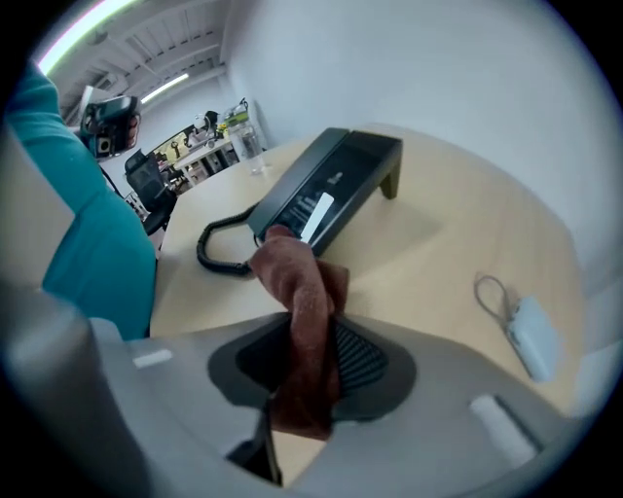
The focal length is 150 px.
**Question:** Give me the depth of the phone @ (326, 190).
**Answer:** Its depth is about 155 mm.

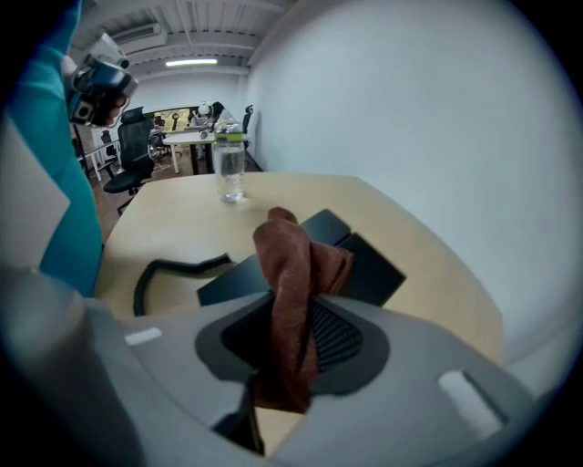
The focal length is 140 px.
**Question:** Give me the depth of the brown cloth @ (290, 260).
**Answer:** Its depth is about 96 mm.

